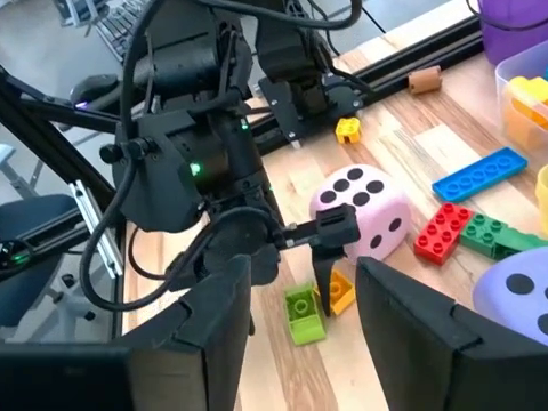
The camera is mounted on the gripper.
**Which is farther from the robot gripper's fingertips: the green block at 300,303, or the blue block at 504,163?**
blue block

**To get to the blue block at 504,163, must the pink die at 356,186 move right or left in the picture?**
right

**Looking at this image, would you say the purple die at 547,292 sits more than 53 centimetres from the gripper's fingertips in a direct line? Answer yes or no.**
no

